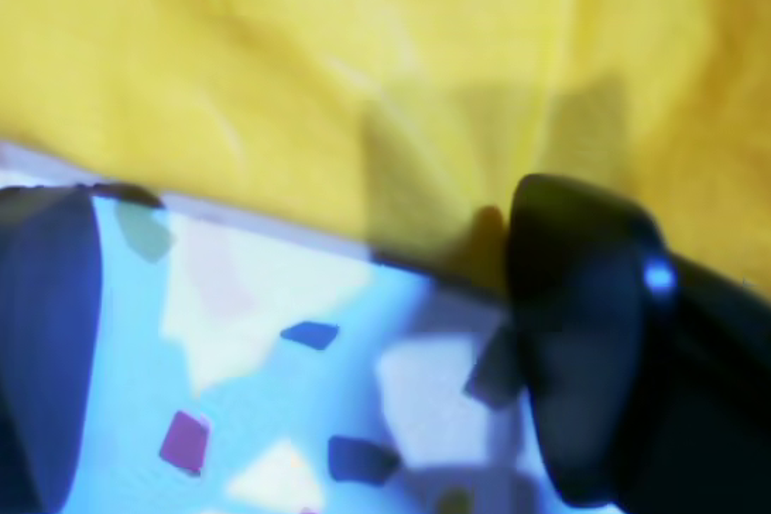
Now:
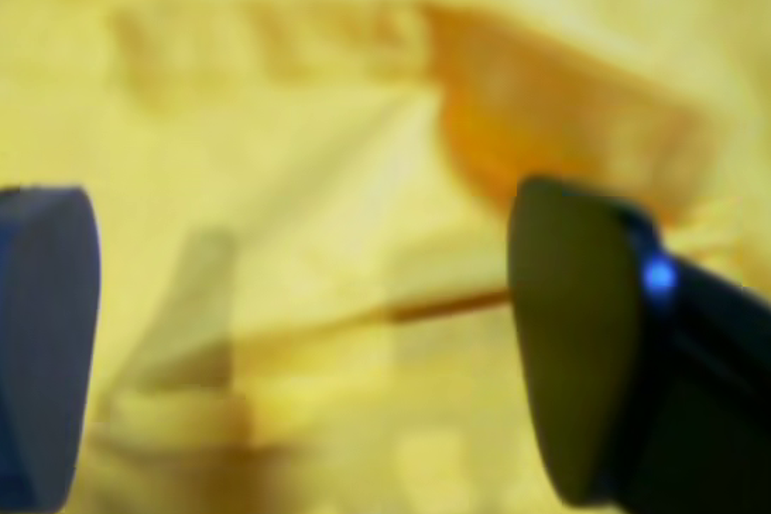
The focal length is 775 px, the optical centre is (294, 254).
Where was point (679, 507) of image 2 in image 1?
on the gripper
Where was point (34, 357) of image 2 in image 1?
on the gripper
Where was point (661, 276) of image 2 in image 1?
on the gripper
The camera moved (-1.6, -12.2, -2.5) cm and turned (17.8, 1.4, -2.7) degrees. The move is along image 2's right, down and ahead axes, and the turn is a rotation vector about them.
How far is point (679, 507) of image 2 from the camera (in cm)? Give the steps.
Match in image 1: it moves with the camera, so can't triangulate
Depth by eye ≈ 7.7 cm
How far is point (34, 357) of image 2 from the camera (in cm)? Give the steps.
Match in image 1: it moves with the camera, so can't triangulate
Depth by eye ≈ 8.7 cm
